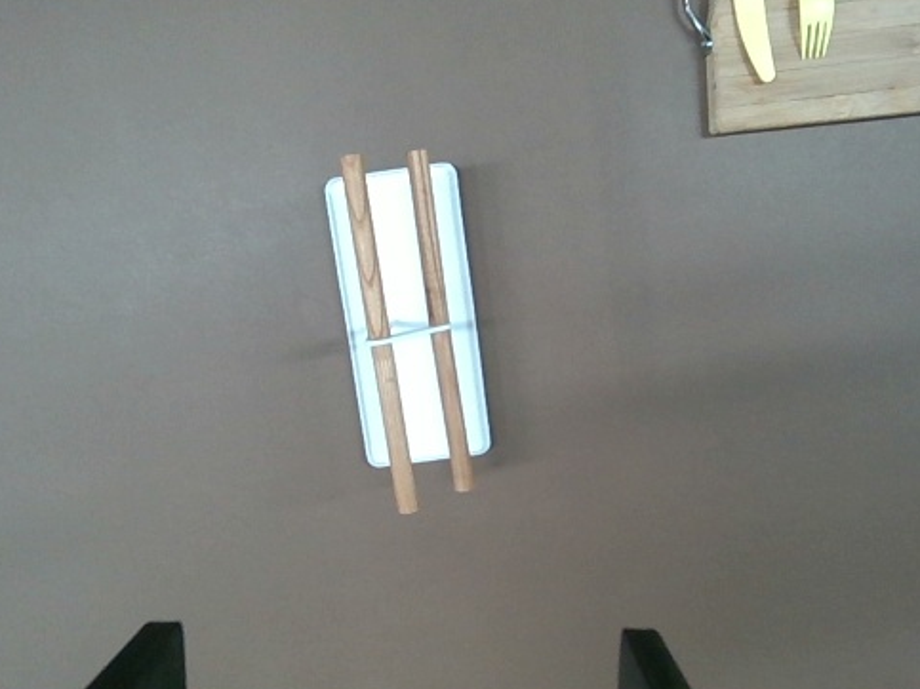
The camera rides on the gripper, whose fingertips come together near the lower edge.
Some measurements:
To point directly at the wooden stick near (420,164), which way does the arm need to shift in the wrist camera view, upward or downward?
up
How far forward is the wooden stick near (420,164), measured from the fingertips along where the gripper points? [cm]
34.3 centimetres
